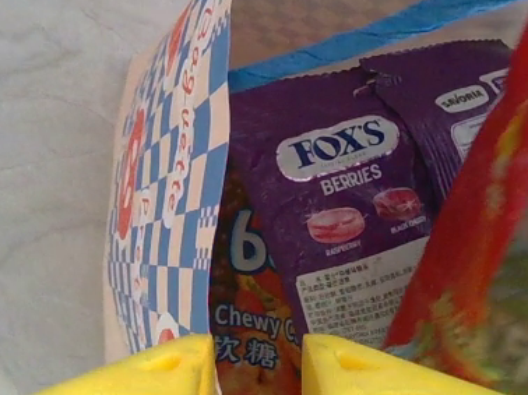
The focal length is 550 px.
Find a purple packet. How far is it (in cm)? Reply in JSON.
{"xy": [323, 155], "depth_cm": 18.0}
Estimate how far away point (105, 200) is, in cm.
36.0
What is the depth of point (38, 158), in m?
0.346
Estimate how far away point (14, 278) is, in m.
0.329
